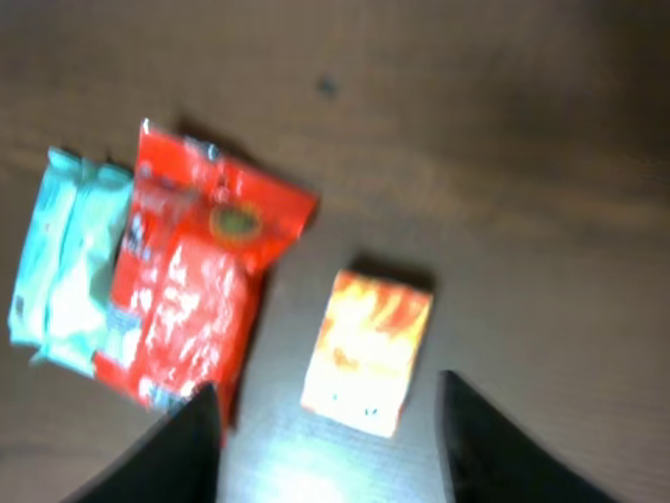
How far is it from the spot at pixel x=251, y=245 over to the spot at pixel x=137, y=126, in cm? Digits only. 13.2
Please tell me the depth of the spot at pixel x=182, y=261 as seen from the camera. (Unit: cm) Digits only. 24.7
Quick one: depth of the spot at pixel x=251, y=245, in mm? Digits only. 247
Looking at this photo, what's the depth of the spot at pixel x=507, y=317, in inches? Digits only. 9.7
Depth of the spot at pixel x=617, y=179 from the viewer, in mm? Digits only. 240
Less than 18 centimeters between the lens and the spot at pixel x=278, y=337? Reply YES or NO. NO
